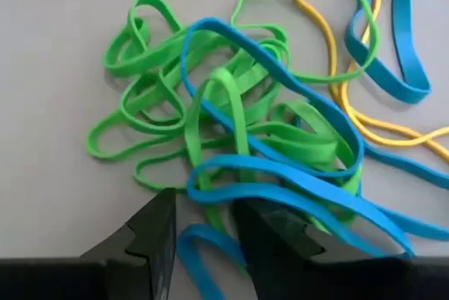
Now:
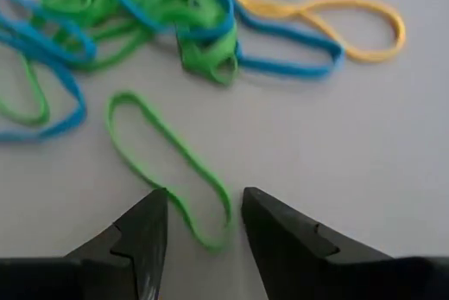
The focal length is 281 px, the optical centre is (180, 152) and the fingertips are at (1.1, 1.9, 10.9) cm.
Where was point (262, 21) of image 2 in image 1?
[382, 148]
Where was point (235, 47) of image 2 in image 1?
[358, 189]
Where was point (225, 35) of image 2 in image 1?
[351, 177]
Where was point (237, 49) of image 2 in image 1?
[359, 191]
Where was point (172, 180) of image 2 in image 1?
out of view
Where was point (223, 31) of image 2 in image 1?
[351, 174]
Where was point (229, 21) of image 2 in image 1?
[358, 161]
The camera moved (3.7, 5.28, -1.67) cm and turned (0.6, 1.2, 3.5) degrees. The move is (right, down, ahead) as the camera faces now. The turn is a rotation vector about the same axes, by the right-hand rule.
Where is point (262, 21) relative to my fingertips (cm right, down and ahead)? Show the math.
Match in image 1: (382, 148)
Lens distortion: small
With the camera's turn undone = (382, 148) rotated by (-0.6, -1.2, -3.5) degrees = (373, 139)
Disparity in y = 139 - 21 = 118 px
Pixels from centre = 139 - 152 = -13 px
Depth = (focal length * move down - pixels from centre * move ahead) / disparity = (281 * 5.28 - (-13) * (-1.67)) / 118 = (1483.68 - 21.71) / 118 = 1461.97 / 118 = 12.4 cm
Right of the camera = (x - centre x) * depth / focal length = (262 - 180) * 12.4 / 281 = 3.6 cm
Down from the camera = (y - centre y) * depth / focal length = (21 - 152) * 12.4 / 281 = -5.8 cm
From the fingertips = (right, down, depth) - fingertips = (3.6, -5.8, 12.4) - (1.1, 1.9, 10.9) = (2.5, -7.7, 1.5) cm
Between the fingers? no
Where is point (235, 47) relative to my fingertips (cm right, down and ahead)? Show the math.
Match in image 1: (358, 189)
Lens distortion: small
With the camera's turn undone = (358, 189) rotated by (-0.6, -1.2, -3.5) degrees = (352, 181)
Disparity in y = 181 - 47 = 134 px
Pixels from centre = 181 - 152 = 29 px
Depth = (focal length * move down - pixels from centre * move ahead) / disparity = (281 * 5.28 - 29 * (-1.67)) / 134 = (1483.68 - (-48.43)) / 134 = 1532.11 / 134 = 11.4 cm
Right of the camera = (x - centre x) * depth / focal length = (235 - 180) * 11.4 / 281 = 2.2 cm
Down from the camera = (y - centre y) * depth / focal length = (47 - 152) * 11.4 / 281 = -4.3 cm
From the fingertips = (right, down, depth) - fingertips = (2.2, -4.3, 11.4) - (1.1, 1.9, 10.9) = (1.1, -6.2, 0.5) cm
Between the fingers? no
